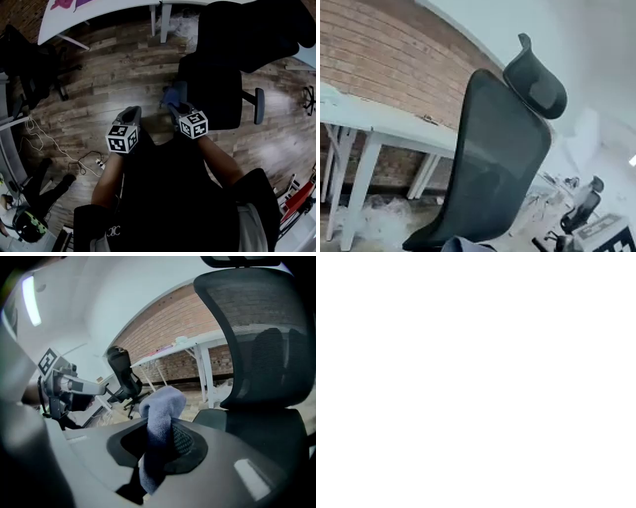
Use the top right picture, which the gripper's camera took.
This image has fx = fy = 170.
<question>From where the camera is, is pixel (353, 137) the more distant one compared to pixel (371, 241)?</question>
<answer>No.</answer>
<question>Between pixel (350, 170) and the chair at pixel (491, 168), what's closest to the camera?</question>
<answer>The chair at pixel (491, 168).</answer>
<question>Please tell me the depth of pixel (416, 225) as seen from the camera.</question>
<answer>About 113.2 centimeters.</answer>
